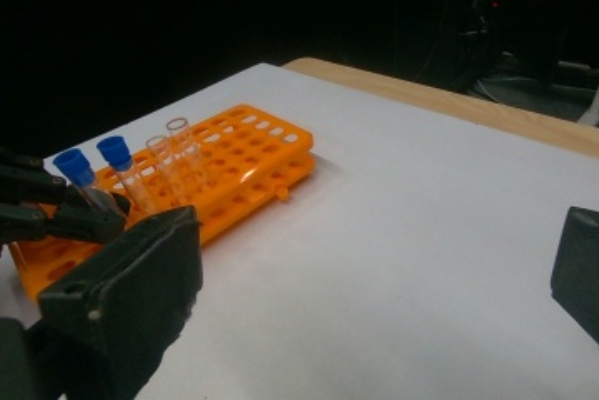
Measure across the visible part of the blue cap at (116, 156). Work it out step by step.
True span: about 2.0 cm
Edges: (108, 139), (123, 169)
Span in pixels = sqrt((123 - 108)^2 + (169 - 139)^2) = 34 px
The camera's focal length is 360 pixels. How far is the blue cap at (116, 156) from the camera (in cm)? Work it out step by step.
Depth = focal length * true span / span in pixels = 360 * 2.0 / 34 = 21.2 cm
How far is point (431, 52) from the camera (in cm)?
149.3
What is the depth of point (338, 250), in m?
0.294
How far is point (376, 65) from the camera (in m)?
1.625
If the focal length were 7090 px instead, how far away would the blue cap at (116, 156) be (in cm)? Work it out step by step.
Depth = focal length * true span / span in pixels = 7090 * 2.0 / 34 = 417.1 cm
